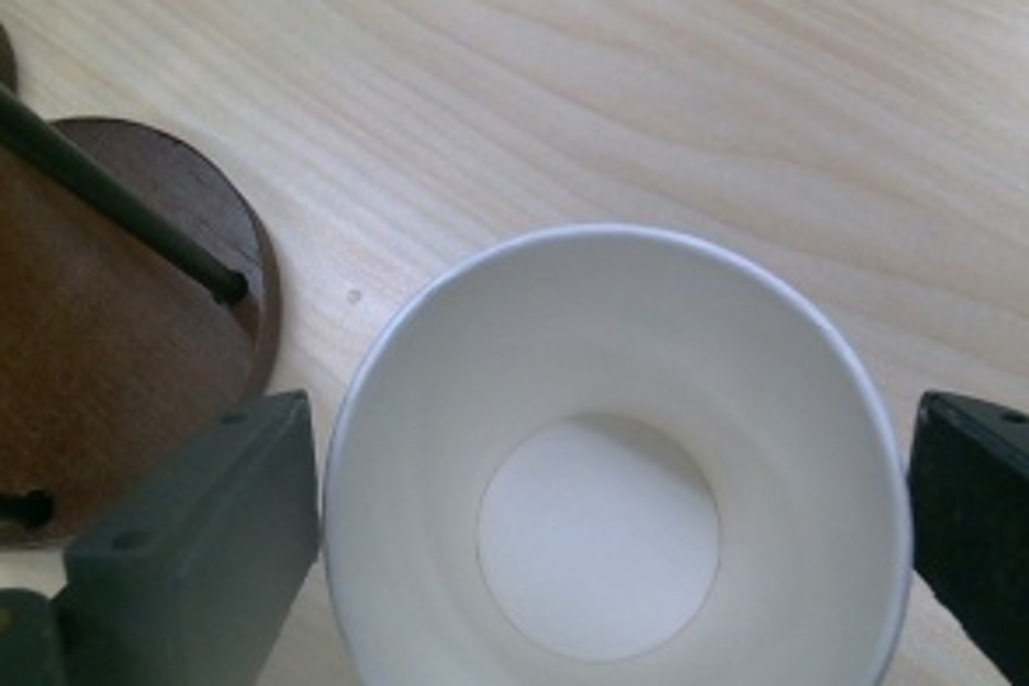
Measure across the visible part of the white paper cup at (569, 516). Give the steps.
Real span ~ 6.1 cm
Edge pixels: (327, 516), (908, 516)
Apparent span = 908 - 327 = 581 px
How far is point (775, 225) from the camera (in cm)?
18.4
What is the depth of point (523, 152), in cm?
19.3
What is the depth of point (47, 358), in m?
0.174
